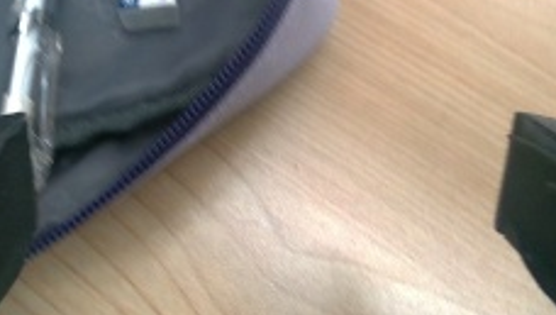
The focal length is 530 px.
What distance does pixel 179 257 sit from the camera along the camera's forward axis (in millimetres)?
147

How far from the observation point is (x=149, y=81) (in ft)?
0.49

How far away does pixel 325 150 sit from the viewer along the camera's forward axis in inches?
6.42

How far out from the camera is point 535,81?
0.590 ft

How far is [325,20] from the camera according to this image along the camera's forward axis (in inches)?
6.18

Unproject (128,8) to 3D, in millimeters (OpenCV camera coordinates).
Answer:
(-45, -45, 153)

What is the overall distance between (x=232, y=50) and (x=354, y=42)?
47mm

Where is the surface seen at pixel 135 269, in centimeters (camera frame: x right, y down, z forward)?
(-3.9, 3.0, 14.4)

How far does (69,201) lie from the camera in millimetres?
129

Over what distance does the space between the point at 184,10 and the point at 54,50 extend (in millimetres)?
42

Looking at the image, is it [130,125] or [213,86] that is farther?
[130,125]

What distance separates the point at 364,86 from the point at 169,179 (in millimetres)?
68

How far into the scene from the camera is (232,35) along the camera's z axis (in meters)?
0.15

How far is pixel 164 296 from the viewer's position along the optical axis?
0.14m

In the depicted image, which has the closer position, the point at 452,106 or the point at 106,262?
the point at 106,262

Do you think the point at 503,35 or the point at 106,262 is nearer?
the point at 106,262

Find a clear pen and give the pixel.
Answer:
[35, 6]
